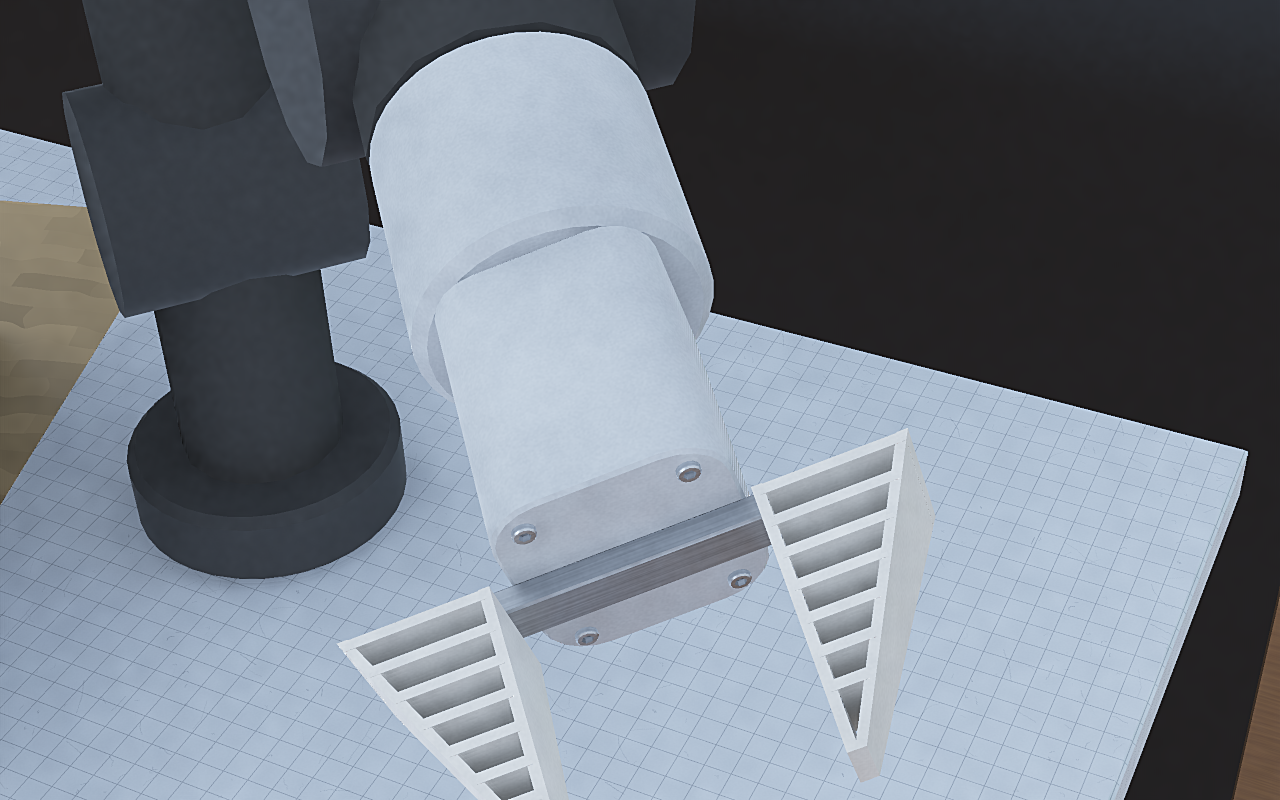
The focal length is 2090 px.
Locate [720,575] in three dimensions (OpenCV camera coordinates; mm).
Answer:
(17, 36, 432)

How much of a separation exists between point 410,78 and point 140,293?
344 millimetres

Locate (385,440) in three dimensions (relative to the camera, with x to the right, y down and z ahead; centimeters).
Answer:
(-10.8, 1.7, 89.2)

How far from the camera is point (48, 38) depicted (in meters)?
1.456

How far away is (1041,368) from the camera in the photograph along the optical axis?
1.247 m

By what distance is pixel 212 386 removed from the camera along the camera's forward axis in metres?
0.842

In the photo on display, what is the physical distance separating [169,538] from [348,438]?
0.085 meters

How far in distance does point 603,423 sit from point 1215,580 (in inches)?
37.61

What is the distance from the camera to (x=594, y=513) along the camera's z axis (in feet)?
1.329

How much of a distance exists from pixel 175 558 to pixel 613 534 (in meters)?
0.508

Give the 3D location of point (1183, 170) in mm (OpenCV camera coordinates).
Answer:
(292, -123, 1127)

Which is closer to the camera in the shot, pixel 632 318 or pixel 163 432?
pixel 632 318

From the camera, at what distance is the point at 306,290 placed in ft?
2.742

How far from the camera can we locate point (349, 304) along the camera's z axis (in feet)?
3.377

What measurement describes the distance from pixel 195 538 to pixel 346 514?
0.205 ft

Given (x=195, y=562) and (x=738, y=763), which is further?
(x=195, y=562)

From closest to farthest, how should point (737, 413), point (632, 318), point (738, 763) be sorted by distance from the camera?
point (632, 318)
point (738, 763)
point (737, 413)

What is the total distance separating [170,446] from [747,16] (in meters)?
0.462

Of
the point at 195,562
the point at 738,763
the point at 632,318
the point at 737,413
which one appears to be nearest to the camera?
the point at 632,318

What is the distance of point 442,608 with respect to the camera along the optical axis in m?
0.405

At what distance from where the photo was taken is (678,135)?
1263mm

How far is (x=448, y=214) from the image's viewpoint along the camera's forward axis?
44.4cm

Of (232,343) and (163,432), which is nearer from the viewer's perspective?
(232,343)
